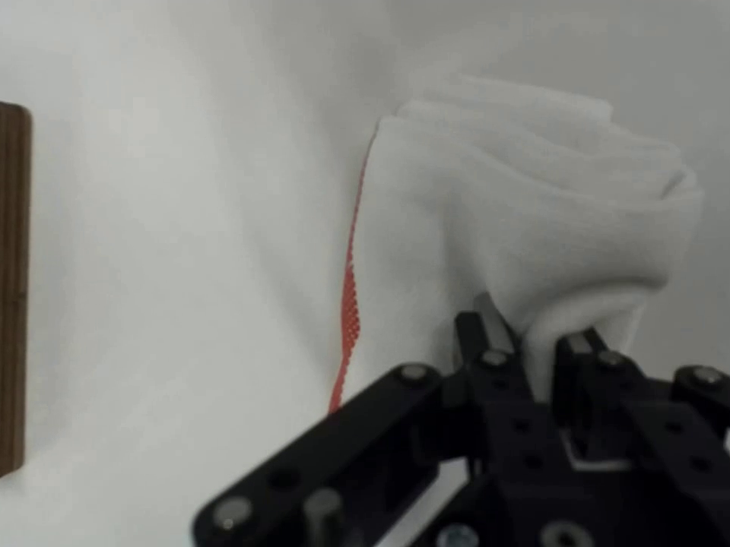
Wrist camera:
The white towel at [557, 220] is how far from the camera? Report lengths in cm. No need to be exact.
14 cm
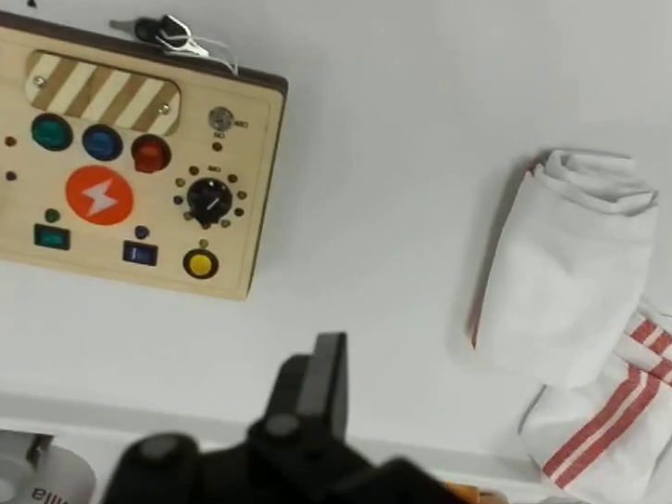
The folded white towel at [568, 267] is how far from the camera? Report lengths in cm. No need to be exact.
45 cm
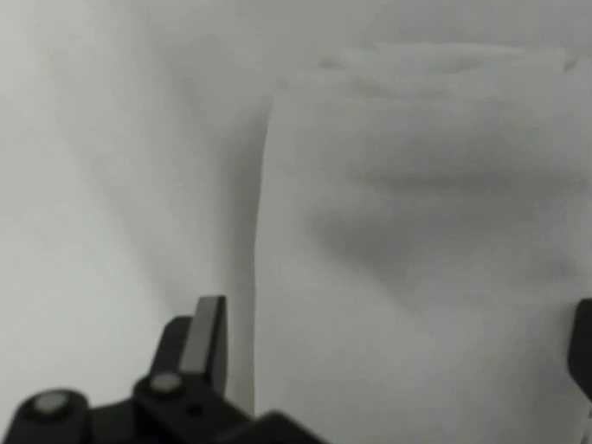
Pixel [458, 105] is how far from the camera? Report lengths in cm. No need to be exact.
17 cm
